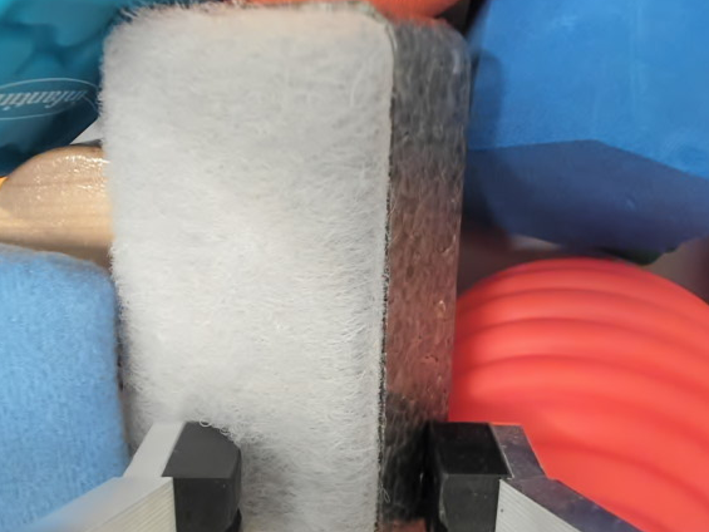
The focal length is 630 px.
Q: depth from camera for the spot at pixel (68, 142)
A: 5.2 inches
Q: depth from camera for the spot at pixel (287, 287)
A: 4.9 inches
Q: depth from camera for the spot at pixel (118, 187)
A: 4.6 inches
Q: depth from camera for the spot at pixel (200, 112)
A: 4.8 inches
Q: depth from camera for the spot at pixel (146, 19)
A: 4.9 inches
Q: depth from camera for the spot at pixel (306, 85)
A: 4.5 inches
